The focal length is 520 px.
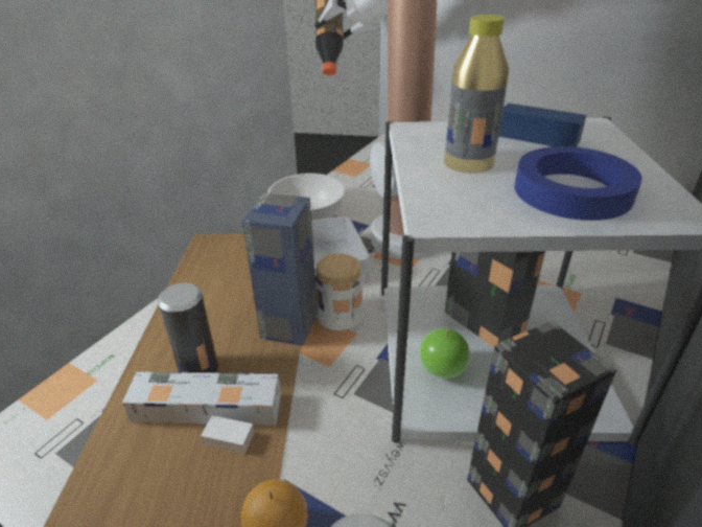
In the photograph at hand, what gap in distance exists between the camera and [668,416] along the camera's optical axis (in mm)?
641

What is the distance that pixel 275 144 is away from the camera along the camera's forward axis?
1.490 meters

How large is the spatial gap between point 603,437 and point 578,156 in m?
0.323

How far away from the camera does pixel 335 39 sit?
1034 millimetres

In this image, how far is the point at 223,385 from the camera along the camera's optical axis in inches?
25.00

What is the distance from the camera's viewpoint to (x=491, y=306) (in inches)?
27.18

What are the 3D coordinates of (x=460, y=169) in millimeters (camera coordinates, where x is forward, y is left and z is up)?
(553, -114, 98)

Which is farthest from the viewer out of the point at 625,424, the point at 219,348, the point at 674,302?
the point at 674,302

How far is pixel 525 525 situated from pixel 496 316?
0.251 m

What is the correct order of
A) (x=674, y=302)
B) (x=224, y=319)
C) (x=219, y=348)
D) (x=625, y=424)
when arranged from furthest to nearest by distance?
(x=674, y=302) → (x=224, y=319) → (x=219, y=348) → (x=625, y=424)

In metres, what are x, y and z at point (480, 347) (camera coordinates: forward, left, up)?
(0.718, -0.175, -0.114)

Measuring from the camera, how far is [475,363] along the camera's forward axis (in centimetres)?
69.5

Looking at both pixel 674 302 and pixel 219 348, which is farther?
pixel 674 302

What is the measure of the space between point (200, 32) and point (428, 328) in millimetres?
841

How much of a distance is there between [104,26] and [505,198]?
82.9 cm

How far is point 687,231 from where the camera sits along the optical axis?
455 mm

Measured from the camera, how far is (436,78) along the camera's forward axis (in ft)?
4.016

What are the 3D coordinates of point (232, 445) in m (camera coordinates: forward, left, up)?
(0.596, 0.137, -0.210)

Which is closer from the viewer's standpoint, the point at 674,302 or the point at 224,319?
the point at 224,319

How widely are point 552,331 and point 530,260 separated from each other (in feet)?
0.656

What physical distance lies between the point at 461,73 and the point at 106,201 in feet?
2.691

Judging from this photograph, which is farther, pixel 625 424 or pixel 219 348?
pixel 219 348

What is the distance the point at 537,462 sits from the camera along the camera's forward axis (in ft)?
1.492
